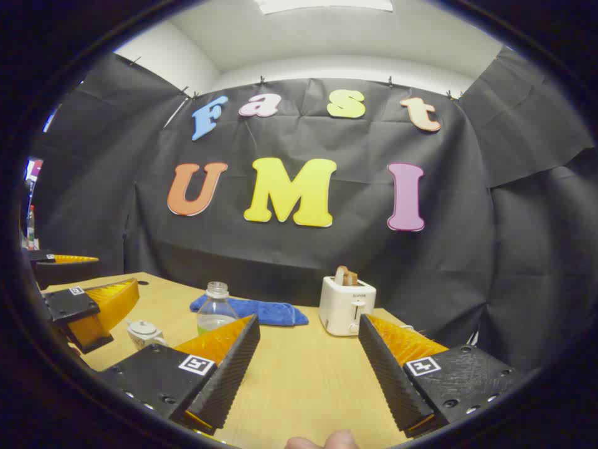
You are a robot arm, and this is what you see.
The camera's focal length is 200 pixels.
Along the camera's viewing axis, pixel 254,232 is 761 millimeters out.
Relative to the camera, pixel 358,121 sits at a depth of 818 millimeters.
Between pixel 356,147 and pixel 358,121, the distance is 194 millimeters.
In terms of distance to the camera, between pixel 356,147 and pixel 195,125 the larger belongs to pixel 195,125.
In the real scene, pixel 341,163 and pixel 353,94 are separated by 585 millimeters, point to point.
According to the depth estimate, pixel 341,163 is 769 millimeters from the camera.
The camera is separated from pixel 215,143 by 914 millimeters.
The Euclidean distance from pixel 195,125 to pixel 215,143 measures 320 millimeters.
